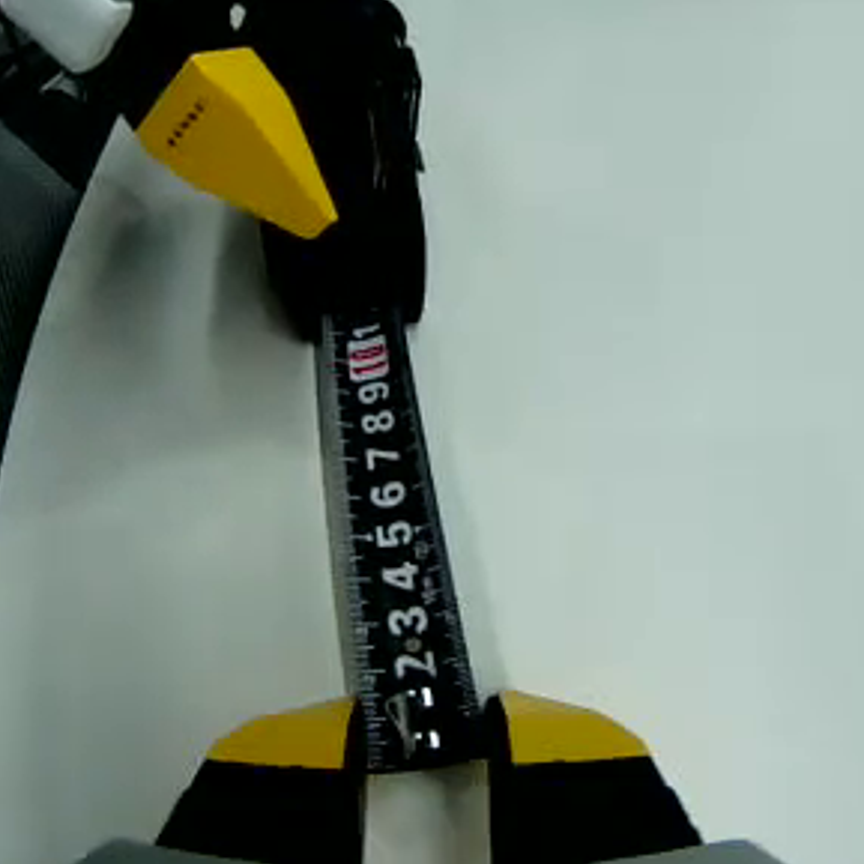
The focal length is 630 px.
How far into the scene is the black tape measure, counting from the camera, in millimeters? Reply in plain English. Answer: 117 millimeters.
How wide is the black tape measure, so I know how far to open the claw, in millimeters? Reply in plain English. Answer: Maybe 23 millimeters.
